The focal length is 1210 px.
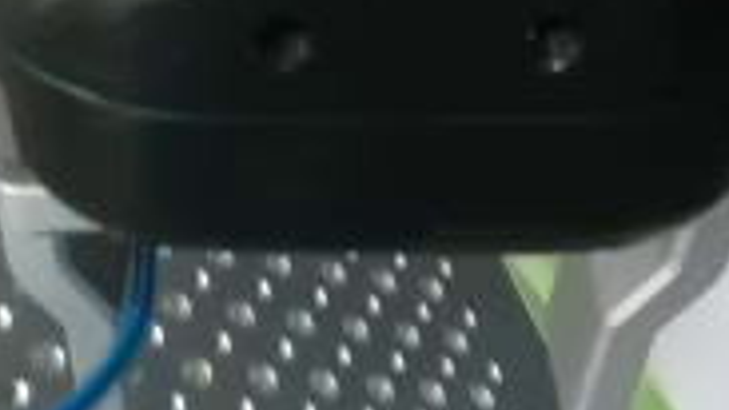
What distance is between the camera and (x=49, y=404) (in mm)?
252

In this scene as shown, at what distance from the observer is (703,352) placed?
0.456 m

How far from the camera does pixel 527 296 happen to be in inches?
15.90

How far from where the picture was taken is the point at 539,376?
37.7 cm

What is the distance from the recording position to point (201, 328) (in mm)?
298

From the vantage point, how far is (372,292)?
13.90 inches

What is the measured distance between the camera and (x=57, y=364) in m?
0.263

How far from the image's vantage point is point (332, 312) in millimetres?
335

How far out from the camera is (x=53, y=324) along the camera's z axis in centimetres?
26.8
